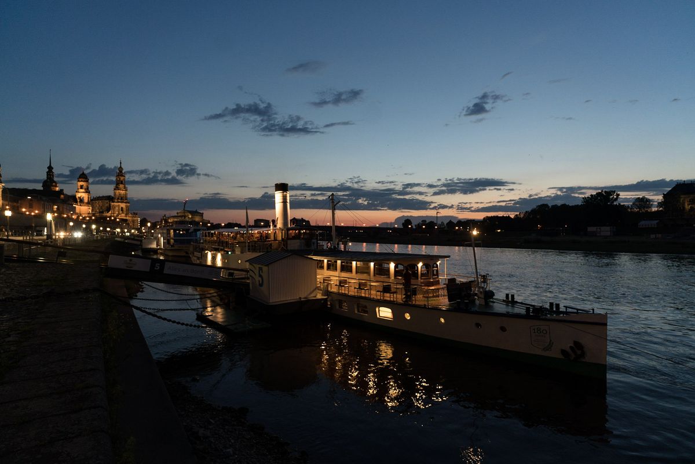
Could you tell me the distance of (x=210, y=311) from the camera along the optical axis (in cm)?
2994

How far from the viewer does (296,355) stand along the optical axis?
21078 millimetres

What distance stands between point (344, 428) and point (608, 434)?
9722 millimetres

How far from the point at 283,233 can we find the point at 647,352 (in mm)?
29726

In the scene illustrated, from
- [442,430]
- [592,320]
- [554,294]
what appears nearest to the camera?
[442,430]

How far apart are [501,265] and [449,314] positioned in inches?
2333

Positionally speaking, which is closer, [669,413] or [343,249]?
[669,413]

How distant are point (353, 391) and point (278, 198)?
27.5 m

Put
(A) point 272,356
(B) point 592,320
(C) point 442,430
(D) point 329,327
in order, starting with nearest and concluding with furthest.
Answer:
1. (C) point 442,430
2. (B) point 592,320
3. (A) point 272,356
4. (D) point 329,327

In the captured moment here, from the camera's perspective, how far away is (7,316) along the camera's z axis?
1425cm

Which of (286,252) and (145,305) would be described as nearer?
(286,252)

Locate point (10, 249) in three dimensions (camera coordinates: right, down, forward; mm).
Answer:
(-42753, 2242, 46094)

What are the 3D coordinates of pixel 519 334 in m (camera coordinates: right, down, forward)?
(8.76, 5.20, 18.47)

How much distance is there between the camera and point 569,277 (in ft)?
182

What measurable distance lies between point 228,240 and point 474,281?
29914 mm

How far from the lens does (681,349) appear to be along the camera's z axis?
73.6 ft

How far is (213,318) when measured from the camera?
27.4 metres

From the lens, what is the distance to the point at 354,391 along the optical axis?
1664 centimetres

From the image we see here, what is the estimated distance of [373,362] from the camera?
788 inches

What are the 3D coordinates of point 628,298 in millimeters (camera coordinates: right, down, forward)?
(29596, 7041, 38219)

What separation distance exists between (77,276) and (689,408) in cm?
3559

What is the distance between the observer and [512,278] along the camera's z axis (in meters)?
54.7

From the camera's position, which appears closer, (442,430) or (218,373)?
(442,430)
